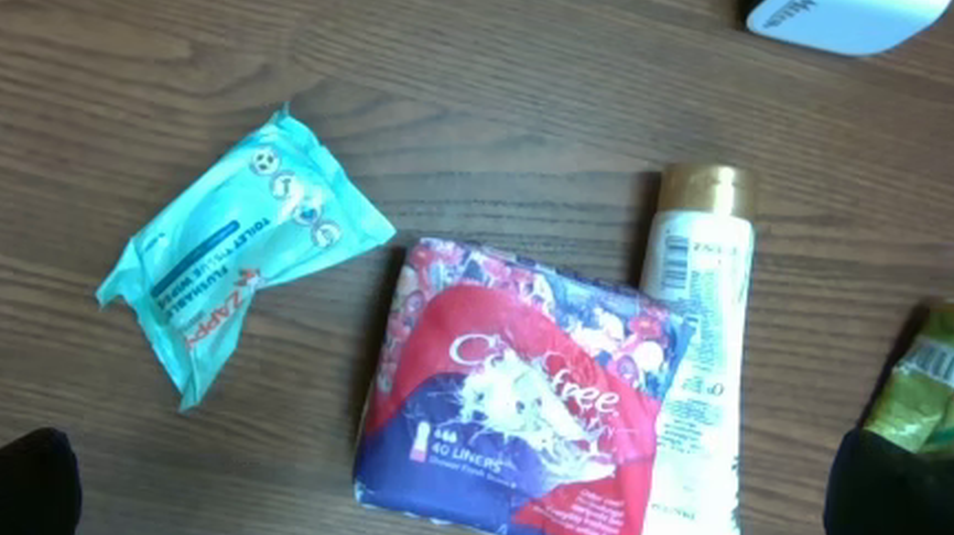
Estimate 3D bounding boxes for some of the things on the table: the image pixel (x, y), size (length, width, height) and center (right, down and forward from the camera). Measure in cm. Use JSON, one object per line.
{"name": "light blue packet", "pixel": [278, 208], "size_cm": [12.5, 7.7, 2.8], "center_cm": [-11.2, -0.5, 33.4]}

